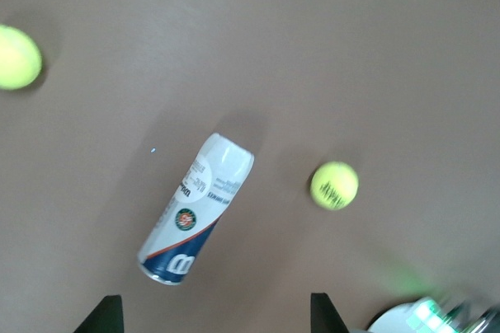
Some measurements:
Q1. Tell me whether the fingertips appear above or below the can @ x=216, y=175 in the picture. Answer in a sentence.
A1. The fingertips appear below the can @ x=216, y=175 in the picture.

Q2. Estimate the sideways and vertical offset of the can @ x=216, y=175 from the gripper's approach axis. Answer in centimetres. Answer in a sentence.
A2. Move the gripper 1.4 centimetres to the left and 4.0 centimetres up.

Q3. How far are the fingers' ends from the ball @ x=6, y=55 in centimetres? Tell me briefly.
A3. The ball @ x=6, y=55 is 36.6 centimetres away.

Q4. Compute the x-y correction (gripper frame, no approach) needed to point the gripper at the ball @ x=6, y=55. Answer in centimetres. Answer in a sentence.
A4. It's 24.3 centimetres to the left and 17.7 centimetres up in the gripper's frame.

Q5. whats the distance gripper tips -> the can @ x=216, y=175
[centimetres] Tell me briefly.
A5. Around 25.9 centimetres to the can @ x=216, y=175.

